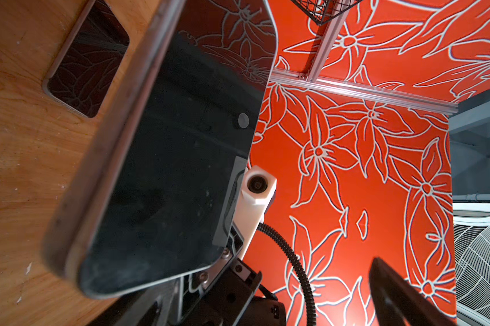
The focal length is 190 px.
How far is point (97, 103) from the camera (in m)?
0.287
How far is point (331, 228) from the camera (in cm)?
62.8
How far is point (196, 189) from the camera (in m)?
0.083
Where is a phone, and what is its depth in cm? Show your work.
Position in the image: (83, 69)
Edge pixels: (65, 105), (114, 16)
Span in the image = sqrt((114 - 65)**2 + (105 - 16)**2) = 102 px
True span ~ 14.5 cm
Depth = focal length * true span / span in the image = 190 * 14.5 / 102 = 27.0 cm
